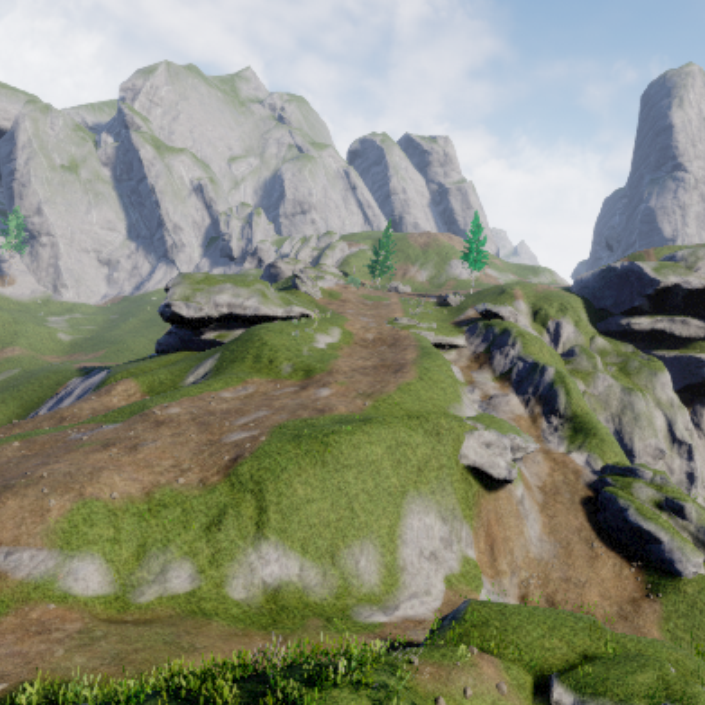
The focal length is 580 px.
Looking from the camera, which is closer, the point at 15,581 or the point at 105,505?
the point at 15,581

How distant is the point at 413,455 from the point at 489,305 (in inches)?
1310

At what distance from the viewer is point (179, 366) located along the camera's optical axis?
47.8m

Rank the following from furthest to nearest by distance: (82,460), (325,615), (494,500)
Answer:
(494,500) → (82,460) → (325,615)

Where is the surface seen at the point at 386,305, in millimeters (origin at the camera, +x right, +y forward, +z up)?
(4188, 65062, 5406)

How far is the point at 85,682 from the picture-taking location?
17110 millimetres

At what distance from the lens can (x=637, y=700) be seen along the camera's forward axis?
15.4m

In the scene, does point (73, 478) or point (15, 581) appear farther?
point (73, 478)

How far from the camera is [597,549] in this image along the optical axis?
30501 mm

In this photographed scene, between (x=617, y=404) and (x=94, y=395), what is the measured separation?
141 ft

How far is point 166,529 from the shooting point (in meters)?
25.3

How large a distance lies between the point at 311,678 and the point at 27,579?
13170 mm

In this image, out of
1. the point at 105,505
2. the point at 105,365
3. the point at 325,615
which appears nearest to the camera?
the point at 325,615

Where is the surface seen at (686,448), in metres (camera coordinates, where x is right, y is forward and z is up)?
(29.43, 47.73, -8.47)

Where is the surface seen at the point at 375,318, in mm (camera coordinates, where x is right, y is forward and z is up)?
(2628, 57407, 3508)

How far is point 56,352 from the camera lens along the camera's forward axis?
82.3 meters

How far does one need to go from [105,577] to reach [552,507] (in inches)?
888

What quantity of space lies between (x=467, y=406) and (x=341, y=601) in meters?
19.0

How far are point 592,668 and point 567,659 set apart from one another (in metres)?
0.97

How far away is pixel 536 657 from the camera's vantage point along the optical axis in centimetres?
1704

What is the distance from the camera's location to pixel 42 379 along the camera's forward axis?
215 ft

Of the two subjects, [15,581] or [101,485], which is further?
[101,485]

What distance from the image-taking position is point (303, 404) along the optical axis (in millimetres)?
34519
